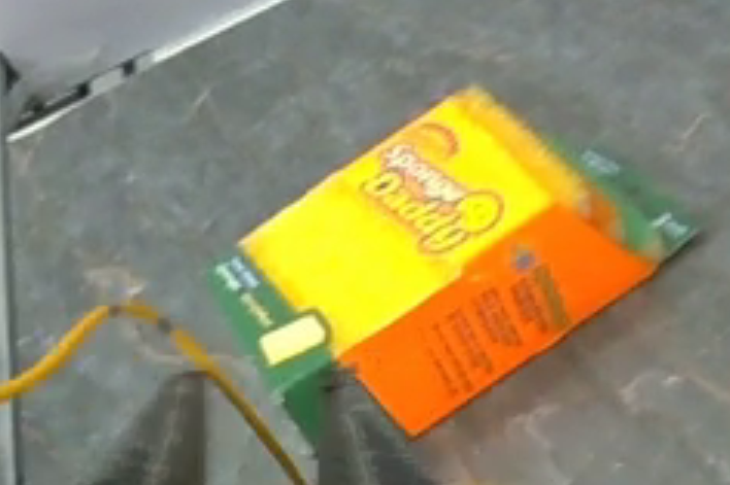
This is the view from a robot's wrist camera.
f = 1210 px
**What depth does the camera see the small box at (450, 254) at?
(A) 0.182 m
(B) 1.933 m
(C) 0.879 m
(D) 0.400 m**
(D)

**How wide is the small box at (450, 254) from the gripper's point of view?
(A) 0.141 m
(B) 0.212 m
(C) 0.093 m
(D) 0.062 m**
(C)

